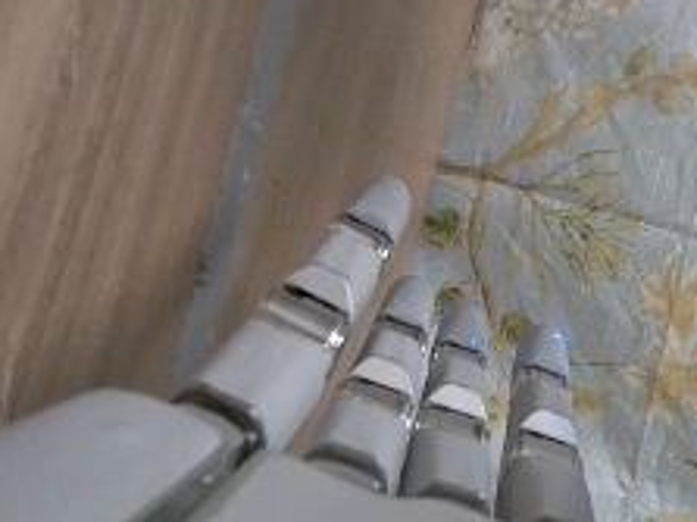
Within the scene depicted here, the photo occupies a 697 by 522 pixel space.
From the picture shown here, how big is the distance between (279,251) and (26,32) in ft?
0.415

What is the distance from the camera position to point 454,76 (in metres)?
0.452

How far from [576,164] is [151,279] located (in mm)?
323

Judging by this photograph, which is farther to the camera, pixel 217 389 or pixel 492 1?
pixel 492 1

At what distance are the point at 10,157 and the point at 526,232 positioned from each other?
1.157ft

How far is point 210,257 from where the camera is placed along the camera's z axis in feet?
0.700

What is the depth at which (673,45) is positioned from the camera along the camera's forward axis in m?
0.421

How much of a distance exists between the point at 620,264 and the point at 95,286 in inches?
13.48

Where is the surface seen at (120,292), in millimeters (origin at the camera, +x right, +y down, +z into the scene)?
(-50, 8, 177)

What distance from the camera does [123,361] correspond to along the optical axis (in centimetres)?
18.3

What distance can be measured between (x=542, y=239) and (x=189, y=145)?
0.989 ft

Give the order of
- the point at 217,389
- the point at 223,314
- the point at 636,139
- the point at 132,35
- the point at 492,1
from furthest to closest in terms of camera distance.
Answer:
the point at 492,1
the point at 636,139
the point at 223,314
the point at 132,35
the point at 217,389

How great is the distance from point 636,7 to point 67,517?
17.87 inches

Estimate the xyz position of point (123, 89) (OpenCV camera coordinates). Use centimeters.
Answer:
(-4.4, -3.2, 16.4)

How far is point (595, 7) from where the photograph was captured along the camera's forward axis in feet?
1.448

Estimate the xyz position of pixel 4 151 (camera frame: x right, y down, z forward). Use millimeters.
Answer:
(-57, -16, 139)

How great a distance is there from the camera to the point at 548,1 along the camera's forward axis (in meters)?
0.454

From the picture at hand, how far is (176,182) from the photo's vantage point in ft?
0.620

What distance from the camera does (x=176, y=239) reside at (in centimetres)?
19.4

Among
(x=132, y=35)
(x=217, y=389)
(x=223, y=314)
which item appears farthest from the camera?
(x=223, y=314)

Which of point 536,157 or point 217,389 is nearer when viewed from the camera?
point 217,389

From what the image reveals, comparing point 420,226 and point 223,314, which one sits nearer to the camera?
point 223,314

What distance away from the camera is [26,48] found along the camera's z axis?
0.138m
